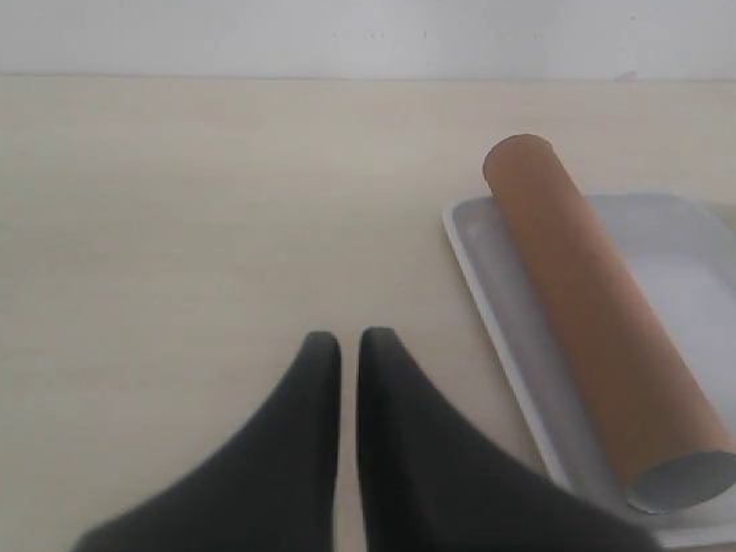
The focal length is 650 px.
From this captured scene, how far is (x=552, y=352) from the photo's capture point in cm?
37.2

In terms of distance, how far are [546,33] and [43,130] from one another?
0.478 meters

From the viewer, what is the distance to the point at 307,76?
2.131ft

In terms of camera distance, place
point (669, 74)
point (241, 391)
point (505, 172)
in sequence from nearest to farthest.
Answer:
1. point (241, 391)
2. point (505, 172)
3. point (669, 74)

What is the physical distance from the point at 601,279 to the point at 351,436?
25.5 cm

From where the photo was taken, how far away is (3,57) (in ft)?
2.004

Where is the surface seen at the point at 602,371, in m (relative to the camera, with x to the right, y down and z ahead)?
(0.110, 0.044, 0.314)

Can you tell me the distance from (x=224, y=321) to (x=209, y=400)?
58mm

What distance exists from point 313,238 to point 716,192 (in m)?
0.318

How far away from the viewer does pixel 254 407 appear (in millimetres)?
333

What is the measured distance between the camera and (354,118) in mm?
591

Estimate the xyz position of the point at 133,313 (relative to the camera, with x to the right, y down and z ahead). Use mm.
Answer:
(-137, 21, 379)

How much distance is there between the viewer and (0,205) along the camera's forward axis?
45.5cm

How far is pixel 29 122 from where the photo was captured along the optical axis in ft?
1.816

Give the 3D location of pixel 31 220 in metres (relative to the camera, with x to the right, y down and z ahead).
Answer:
(-0.232, -0.038, 0.445)

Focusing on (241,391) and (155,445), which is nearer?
(155,445)

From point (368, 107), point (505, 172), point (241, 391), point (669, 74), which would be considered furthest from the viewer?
point (669, 74)

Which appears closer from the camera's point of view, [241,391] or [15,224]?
[241,391]

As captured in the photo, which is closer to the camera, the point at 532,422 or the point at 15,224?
the point at 532,422

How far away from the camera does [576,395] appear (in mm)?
351

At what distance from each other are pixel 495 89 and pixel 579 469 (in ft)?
1.447

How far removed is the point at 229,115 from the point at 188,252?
20.3 centimetres

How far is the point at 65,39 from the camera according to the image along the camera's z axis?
1.980ft
